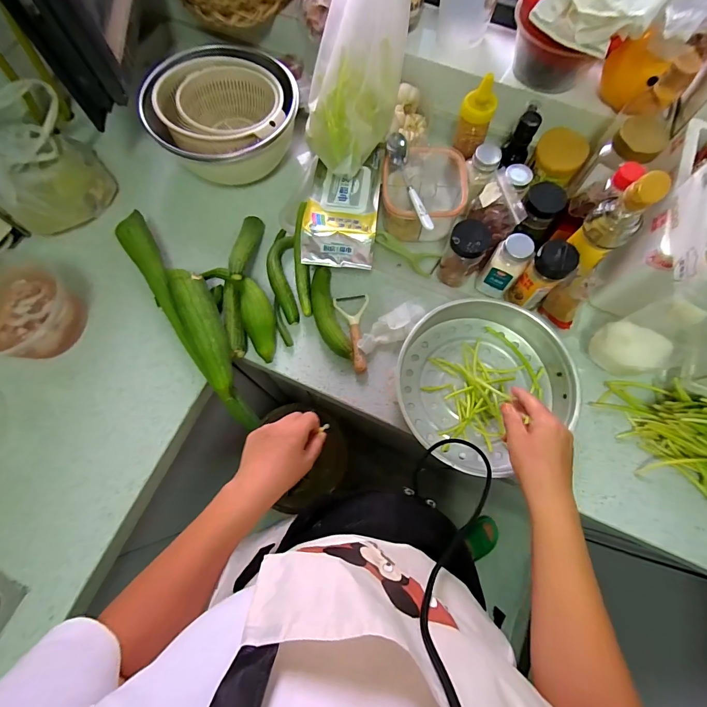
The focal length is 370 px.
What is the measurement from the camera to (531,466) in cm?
39.0

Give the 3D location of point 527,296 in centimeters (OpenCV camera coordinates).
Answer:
(27.0, -8.9, 57.1)

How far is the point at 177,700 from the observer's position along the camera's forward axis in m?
0.192

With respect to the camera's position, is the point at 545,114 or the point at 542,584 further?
the point at 545,114

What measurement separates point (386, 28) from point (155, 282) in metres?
0.505

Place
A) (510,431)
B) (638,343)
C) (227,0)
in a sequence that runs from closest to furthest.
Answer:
(510,431) → (638,343) → (227,0)

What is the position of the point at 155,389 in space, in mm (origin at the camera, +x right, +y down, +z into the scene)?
(-323, 58, 599)

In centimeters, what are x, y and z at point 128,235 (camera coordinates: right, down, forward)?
(-36.9, -19.4, 60.5)

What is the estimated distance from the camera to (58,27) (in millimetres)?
480

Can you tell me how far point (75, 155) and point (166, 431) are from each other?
51.5 centimetres

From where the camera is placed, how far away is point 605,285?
1.980 ft

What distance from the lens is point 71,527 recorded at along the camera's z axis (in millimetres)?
525

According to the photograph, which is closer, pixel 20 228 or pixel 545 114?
pixel 545 114

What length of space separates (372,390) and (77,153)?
663 millimetres

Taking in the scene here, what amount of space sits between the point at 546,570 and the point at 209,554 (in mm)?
321

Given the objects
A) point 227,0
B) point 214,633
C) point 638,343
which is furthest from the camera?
point 227,0

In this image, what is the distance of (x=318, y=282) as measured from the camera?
61.0 cm

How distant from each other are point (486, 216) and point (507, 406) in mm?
303

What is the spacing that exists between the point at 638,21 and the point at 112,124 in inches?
35.28

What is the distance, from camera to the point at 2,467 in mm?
564

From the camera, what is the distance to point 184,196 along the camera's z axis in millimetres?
691

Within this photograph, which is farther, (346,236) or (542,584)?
(346,236)

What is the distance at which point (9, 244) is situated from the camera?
26.34 inches
